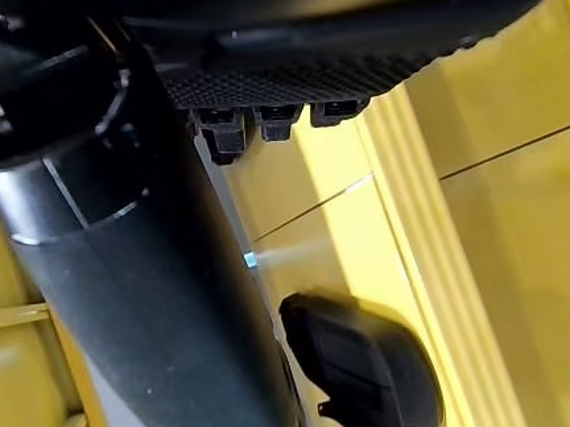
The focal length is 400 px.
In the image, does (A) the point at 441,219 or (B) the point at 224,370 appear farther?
(A) the point at 441,219

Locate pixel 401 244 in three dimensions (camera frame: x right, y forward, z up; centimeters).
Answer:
(9.3, 33.1, -2.6)

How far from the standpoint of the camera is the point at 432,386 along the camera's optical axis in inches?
12.90

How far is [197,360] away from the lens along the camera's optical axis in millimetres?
66

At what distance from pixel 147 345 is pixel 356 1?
5.7cm

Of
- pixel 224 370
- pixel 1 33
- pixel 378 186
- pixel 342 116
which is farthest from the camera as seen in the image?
pixel 378 186

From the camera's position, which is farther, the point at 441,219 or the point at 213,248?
the point at 441,219

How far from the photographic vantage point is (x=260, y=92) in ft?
0.24

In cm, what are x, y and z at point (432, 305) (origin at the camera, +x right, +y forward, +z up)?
(11.5, 32.3, -7.3)

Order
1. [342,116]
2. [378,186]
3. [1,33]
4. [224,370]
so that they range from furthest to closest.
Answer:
[378,186]
[342,116]
[224,370]
[1,33]

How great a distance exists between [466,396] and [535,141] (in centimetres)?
42.9

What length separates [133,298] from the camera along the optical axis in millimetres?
57

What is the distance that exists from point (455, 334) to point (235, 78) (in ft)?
1.04

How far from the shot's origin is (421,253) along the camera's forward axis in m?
0.33

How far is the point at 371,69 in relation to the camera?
0.212 feet

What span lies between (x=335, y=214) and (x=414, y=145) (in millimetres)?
103

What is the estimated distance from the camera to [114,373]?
0.207ft

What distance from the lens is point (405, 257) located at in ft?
1.09

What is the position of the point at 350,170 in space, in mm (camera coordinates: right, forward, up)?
(57, 367, 37)

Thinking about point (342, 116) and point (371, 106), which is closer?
point (342, 116)

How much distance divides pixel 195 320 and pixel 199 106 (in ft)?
0.14

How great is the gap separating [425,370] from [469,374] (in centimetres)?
3.1

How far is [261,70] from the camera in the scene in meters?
0.06
